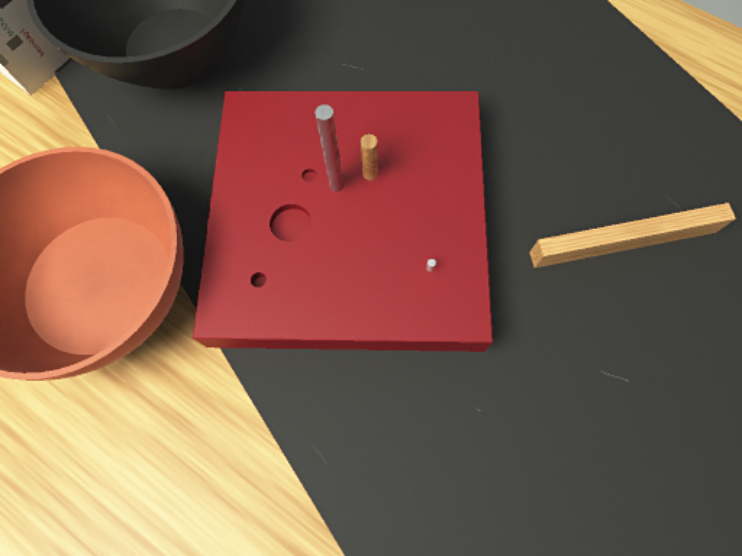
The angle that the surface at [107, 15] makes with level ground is 57°.
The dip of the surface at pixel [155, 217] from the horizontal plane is 62°.
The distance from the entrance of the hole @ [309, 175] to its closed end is 0.4 cm.
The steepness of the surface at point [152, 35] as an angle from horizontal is 0°.
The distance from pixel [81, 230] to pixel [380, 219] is 17.2 cm.
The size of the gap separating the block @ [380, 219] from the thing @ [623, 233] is 2.8 cm.
